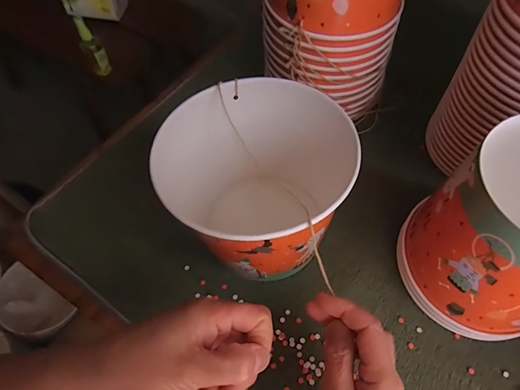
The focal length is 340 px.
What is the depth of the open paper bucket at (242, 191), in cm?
34.0
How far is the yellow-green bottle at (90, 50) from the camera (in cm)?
76.9
